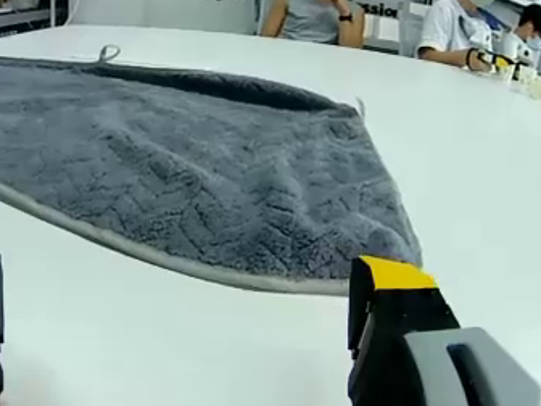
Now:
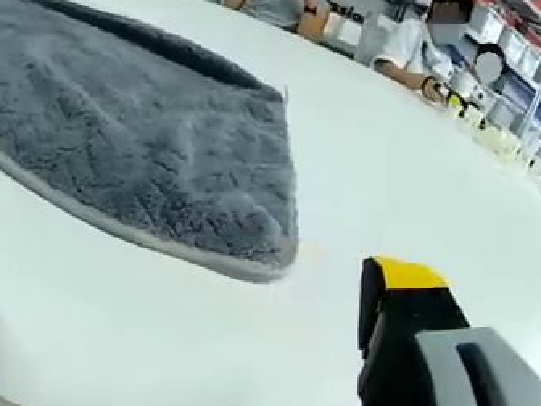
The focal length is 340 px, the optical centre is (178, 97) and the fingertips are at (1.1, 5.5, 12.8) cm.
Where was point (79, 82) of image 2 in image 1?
[162, 144]
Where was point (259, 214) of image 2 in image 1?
[379, 230]
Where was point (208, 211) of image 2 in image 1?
[335, 241]
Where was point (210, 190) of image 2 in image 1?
[327, 220]
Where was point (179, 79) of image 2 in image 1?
[256, 118]
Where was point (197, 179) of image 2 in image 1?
[311, 212]
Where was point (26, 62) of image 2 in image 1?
[102, 133]
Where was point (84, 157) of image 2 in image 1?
[195, 217]
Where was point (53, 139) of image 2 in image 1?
[156, 206]
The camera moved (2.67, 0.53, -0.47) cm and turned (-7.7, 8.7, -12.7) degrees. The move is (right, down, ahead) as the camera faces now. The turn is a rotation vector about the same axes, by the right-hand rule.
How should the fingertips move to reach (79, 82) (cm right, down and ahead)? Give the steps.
Same point in image 1: (162, 144)
Lens distortion: too large to triangulate
Estimated depth ≈ 29.8 cm
Right of the camera ≈ -8.9 cm
Down from the camera ≈ -1.3 cm
Offset = (right, down, depth) - fingertips = (-8.9, -1.3, 29.8) - (1.1, 5.5, 12.8) = (-10.0, -6.8, 17.0) cm
Is that point where the fingertips would close? no
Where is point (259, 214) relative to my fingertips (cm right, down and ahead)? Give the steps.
Same point in image 1: (379, 230)
Lens distortion: too large to triangulate
Estimated depth ≈ 20.5 cm
Right of the camera ≈ 5.2 cm
Down from the camera ≈ 7.5 cm
Offset = (right, down, depth) - fingertips = (5.2, 7.5, 20.5) - (1.1, 5.5, 12.8) = (4.1, 2.0, 7.7) cm
Is that point where the fingertips would close? no
